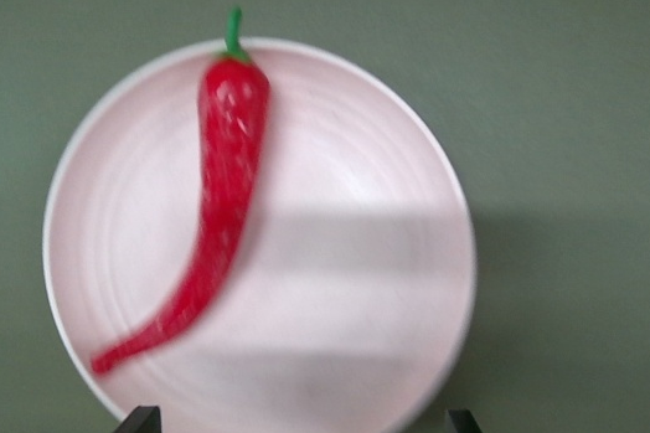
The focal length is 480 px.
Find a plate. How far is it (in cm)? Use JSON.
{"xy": [333, 333], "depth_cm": 23.0}
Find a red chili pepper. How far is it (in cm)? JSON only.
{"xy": [233, 88], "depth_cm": 20.1}
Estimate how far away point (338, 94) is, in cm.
20.7
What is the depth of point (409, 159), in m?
0.207
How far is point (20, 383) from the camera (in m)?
0.259
